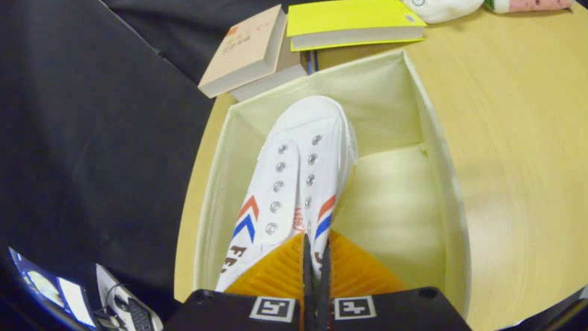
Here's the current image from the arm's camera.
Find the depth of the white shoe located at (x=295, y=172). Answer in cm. 15.3 cm.
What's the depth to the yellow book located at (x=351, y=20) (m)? 0.358 m.
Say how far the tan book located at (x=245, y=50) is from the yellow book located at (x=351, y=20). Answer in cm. 21.5 cm.
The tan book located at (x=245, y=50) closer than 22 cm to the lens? No.
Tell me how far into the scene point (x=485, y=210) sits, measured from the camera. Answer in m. 0.212 m.
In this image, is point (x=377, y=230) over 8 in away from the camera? Yes.
